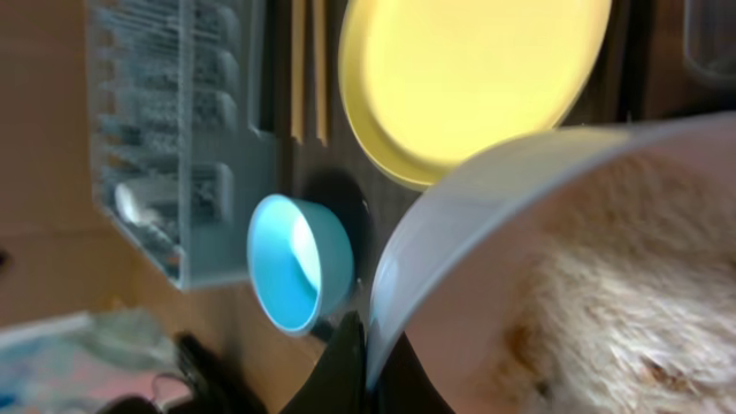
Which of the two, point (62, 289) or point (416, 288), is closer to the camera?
point (416, 288)

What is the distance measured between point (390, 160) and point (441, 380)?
0.18 m

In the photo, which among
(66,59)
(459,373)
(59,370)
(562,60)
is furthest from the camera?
(59,370)

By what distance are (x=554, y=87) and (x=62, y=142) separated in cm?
96.7

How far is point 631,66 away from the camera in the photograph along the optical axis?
6.94 inches

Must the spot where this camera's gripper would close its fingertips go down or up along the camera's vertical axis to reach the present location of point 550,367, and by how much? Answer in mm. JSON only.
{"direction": "down", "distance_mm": 20}

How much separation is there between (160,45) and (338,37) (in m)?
0.45

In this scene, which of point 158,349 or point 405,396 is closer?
point 405,396

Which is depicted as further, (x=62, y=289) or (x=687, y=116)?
(x=62, y=289)

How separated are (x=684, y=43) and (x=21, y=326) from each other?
1172 millimetres

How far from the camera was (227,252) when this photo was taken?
15.41 inches

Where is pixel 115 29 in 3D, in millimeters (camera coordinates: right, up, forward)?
(-452, 319, 670)

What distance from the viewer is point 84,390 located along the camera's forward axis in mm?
933

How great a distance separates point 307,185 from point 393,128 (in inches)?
4.90

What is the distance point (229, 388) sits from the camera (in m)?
0.55

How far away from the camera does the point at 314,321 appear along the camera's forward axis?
0.980 ft

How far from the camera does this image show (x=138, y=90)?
71.0 centimetres

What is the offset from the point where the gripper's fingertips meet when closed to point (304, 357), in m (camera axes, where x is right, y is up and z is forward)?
(-0.064, -0.127, 0.303)

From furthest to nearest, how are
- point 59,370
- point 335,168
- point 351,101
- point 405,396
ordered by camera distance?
point 59,370 → point 335,168 → point 351,101 → point 405,396

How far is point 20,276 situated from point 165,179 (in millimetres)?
532

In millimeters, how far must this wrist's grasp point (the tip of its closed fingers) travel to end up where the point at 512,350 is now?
62

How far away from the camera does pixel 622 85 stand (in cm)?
18.0

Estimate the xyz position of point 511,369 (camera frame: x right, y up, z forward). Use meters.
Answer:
(0.050, -0.056, 0.126)

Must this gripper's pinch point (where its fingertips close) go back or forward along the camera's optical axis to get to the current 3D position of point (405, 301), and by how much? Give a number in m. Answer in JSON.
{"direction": "back", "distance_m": 0.019}

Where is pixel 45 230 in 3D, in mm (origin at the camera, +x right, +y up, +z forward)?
(-691, -55, 800)

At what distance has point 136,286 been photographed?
0.94 m

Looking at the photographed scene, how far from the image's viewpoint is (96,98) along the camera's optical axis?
2.213 feet
